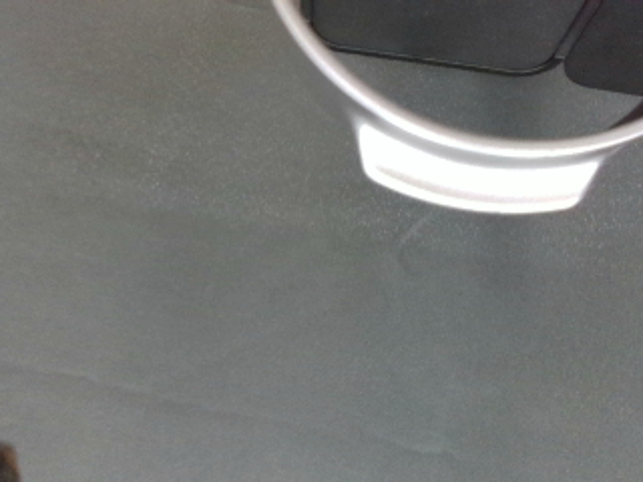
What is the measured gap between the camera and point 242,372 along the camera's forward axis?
1.084ft

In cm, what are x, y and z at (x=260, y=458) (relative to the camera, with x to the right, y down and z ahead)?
(-3.7, 11.2, 31.5)

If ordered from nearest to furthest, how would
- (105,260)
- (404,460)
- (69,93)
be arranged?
1. (404,460)
2. (105,260)
3. (69,93)

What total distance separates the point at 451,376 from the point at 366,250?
85mm

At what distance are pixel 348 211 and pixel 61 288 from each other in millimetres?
168

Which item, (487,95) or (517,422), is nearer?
(517,422)

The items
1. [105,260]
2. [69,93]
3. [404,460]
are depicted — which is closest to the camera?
[404,460]

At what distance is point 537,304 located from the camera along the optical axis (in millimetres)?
355

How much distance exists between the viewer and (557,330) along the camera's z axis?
0.351 metres

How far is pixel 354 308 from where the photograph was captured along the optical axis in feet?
1.129

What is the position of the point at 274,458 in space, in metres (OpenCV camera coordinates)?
(-0.029, 0.112, 0.315)

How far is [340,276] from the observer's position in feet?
1.152

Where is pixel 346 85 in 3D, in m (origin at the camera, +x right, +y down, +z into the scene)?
(0.003, -0.032, 0.129)

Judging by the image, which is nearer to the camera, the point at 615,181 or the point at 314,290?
the point at 314,290

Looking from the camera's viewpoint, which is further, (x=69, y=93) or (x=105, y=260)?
(x=69, y=93)

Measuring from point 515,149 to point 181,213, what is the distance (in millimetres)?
269

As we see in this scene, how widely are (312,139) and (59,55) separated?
17.4cm

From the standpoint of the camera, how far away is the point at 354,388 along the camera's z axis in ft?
1.077

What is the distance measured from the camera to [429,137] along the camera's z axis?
130mm

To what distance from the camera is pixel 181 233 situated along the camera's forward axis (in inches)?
14.21

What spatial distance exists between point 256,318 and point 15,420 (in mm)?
133

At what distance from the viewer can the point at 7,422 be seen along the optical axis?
0.318 metres

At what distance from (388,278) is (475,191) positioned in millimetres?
214
